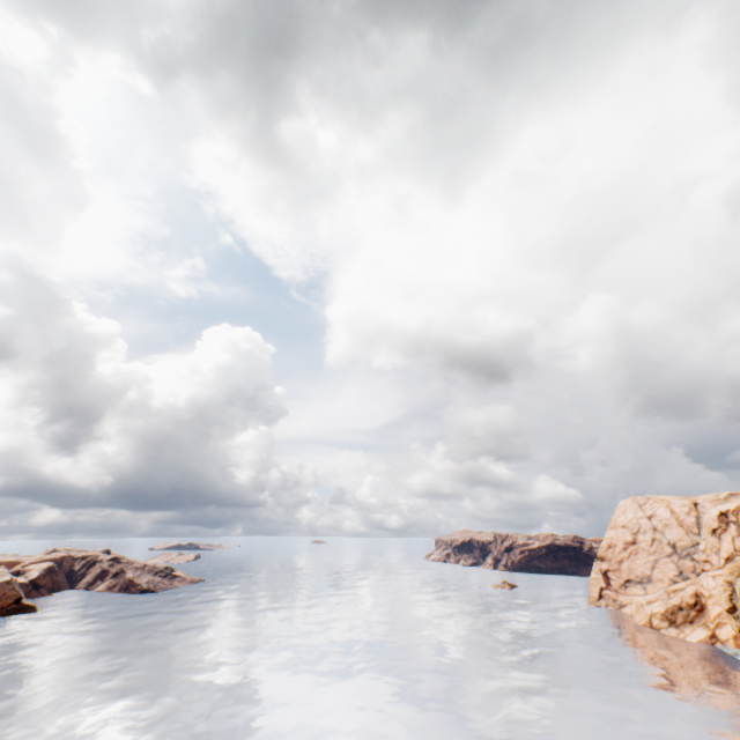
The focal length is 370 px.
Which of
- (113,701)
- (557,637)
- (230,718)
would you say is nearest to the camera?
(230,718)

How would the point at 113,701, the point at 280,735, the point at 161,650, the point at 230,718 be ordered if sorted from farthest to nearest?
the point at 161,650
the point at 113,701
the point at 230,718
the point at 280,735

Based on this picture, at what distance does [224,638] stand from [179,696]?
2421cm

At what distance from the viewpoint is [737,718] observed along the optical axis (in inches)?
1633

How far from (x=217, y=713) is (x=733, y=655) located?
80.0 meters

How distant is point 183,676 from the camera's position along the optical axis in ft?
169

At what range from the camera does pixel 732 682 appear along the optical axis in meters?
50.7

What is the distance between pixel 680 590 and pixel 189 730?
94.8 meters

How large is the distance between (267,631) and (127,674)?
2598 cm

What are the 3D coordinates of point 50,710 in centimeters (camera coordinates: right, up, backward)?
(-3659, -3897, -4234)

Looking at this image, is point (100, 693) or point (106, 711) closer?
point (106, 711)

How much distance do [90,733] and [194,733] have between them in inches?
416

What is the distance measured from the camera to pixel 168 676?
51531 mm

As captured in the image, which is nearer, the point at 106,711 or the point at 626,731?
the point at 626,731

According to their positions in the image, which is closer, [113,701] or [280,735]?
[280,735]

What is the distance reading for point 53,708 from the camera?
4284cm

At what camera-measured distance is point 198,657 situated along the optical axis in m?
58.9

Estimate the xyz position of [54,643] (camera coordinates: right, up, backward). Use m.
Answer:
(-55.35, -48.04, -65.00)

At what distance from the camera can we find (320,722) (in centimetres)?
4025

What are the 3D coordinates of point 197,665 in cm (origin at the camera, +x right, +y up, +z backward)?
(-2600, -4444, -5566)

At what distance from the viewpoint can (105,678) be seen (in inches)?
2008

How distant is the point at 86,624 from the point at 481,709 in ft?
262

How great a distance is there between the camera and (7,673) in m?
52.2
